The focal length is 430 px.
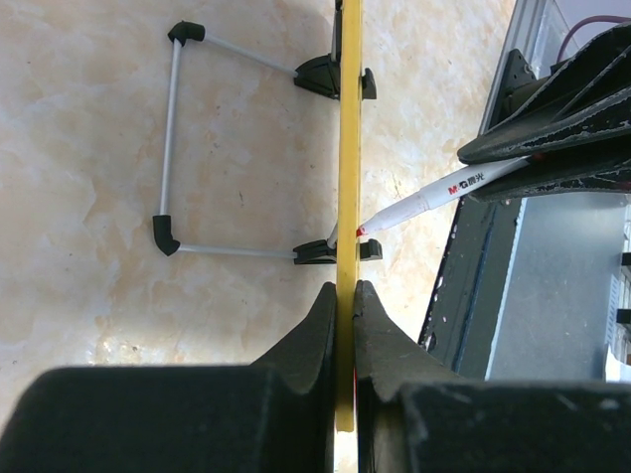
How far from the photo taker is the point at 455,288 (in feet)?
1.531

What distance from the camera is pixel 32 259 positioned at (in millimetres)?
237

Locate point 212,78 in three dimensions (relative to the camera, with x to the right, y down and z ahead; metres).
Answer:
(-0.073, -0.112, 0.311)

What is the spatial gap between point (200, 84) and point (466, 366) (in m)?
0.385

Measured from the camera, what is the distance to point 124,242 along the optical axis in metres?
0.266

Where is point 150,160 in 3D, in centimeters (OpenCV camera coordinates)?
(-10.4, -4.8, 28.0)

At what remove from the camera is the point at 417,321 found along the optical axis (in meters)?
0.425

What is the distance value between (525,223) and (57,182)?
1.795 ft

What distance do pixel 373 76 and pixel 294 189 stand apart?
0.156 m

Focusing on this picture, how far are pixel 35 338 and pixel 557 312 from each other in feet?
2.096

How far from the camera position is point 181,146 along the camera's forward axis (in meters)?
0.293

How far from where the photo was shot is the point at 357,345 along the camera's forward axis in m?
0.091

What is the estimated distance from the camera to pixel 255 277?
31.8cm

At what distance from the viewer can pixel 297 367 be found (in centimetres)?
7.7

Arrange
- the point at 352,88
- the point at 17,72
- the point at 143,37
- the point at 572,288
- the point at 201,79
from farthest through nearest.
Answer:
1. the point at 572,288
2. the point at 201,79
3. the point at 143,37
4. the point at 17,72
5. the point at 352,88

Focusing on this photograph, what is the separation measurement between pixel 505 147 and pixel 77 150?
231 mm

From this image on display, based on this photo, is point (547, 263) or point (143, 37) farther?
point (547, 263)

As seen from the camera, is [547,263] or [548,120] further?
[547,263]

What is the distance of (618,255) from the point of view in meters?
0.806

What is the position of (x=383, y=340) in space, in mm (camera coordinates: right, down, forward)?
(14, 22, 90)

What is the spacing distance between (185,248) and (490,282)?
0.373 m

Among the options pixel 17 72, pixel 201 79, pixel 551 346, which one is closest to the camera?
pixel 17 72

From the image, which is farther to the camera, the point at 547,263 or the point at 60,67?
the point at 547,263
